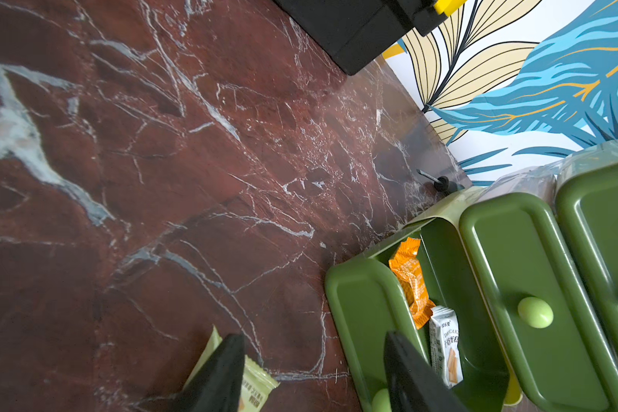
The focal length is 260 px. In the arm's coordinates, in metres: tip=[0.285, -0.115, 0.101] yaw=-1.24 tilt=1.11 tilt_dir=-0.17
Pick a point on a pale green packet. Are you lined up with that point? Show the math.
Pale green packet: pixel (259, 383)
Where the gripper would land if lowered vertically: (209, 336)
Offset right in the image: about 0.026 m
Offset up in the image: about -0.023 m
Image right, in the arm's axes = (cos(yaw), sin(yaw)) = (cos(-1.24), sin(-1.24)) = (0.325, -0.946)
Image up, in the arm's axes = (-sin(yaw), cos(yaw)) = (0.946, 0.325)
Move = offset right * image right + offset up * image up = 0.026 * (0.325, -0.946) + (-0.023) * (0.946, 0.325) = (-0.013, -0.032) m
Target = tip + move = (0.285, -0.115) + (-0.013, -0.032) = (0.272, -0.147) m
Distance to move = sqrt((-0.013)^2 + (-0.032)^2) = 0.035 m
Lined up (within 0.02 m)? 0.035 >= 0.02, so no
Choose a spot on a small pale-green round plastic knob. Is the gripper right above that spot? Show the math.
Small pale-green round plastic knob: pixel (534, 310)
Where the gripper would land if lowered vertically: (209, 336)
Offset right in the image: about 0.235 m
Offset up in the image: about 0.016 m
Image right, in the arm's axes = (cos(yaw), sin(yaw)) = (cos(-1.24), sin(-1.24)) = (0.325, -0.946)
Image up, in the arm's axes = (-sin(yaw), cos(yaw)) = (0.946, 0.325)
Move = offset right * image right + offset up * image up = 0.235 * (0.325, -0.946) + 0.016 * (0.946, 0.325) = (0.092, -0.217) m
Target = tip + move = (0.285, -0.115) + (0.092, -0.217) = (0.377, -0.332) m
Distance to move = sqrt(0.092^2 + (-0.217)^2) = 0.236 m
Lined up (within 0.02 m)? 0.236 >= 0.02, so no
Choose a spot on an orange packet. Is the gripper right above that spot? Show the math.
Orange packet: pixel (404, 264)
Where the gripper would land if lowered vertically: (209, 336)
Offset right in the image: about 0.185 m
Offset up in the image: about 0.060 m
Image right, in the arm's axes = (cos(yaw), sin(yaw)) = (cos(-1.24), sin(-1.24)) = (0.325, -0.946)
Image up, in the arm's axes = (-sin(yaw), cos(yaw)) = (0.946, 0.325)
Move = offset right * image right + offset up * image up = 0.185 * (0.325, -0.946) + 0.060 * (0.946, 0.325) = (0.117, -0.156) m
Target = tip + move = (0.285, -0.115) + (0.117, -0.156) = (0.402, -0.271) m
Distance to move = sqrt(0.117^2 + (-0.156)^2) = 0.195 m
Lined up (within 0.02 m)? 0.195 >= 0.02, so no
